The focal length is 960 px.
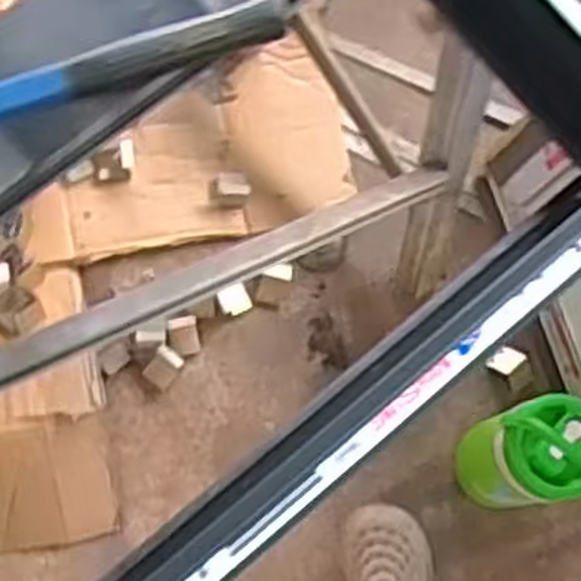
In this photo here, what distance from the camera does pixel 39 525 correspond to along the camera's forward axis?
1.333 metres

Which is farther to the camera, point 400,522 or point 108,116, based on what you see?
point 400,522

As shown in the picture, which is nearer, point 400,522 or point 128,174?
point 400,522

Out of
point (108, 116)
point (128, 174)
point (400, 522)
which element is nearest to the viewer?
point (108, 116)

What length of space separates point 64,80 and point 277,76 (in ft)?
3.090

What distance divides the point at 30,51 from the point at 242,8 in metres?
0.145

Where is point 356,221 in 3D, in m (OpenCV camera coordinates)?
(0.073, -0.075, 1.104)

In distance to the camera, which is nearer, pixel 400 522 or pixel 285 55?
pixel 400 522

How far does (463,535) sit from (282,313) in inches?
16.78

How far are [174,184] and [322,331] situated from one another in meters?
0.318

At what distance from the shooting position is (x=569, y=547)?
1.416m

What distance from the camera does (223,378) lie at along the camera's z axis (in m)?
1.424

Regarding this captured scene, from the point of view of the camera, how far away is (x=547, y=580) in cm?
141.7

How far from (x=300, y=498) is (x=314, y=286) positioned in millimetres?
929

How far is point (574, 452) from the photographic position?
118.0cm

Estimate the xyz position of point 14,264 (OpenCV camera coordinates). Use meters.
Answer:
(-0.395, -0.036, 1.366)

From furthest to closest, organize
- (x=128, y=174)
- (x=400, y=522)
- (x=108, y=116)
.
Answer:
(x=128, y=174) → (x=400, y=522) → (x=108, y=116)

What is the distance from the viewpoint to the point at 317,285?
4.822ft

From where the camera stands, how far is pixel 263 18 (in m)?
0.666

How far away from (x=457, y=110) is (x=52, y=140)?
61.8cm

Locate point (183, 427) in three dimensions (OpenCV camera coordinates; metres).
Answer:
(-0.159, 0.203, 1.402)

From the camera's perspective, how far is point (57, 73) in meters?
0.625

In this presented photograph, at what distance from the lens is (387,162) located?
1.376 meters
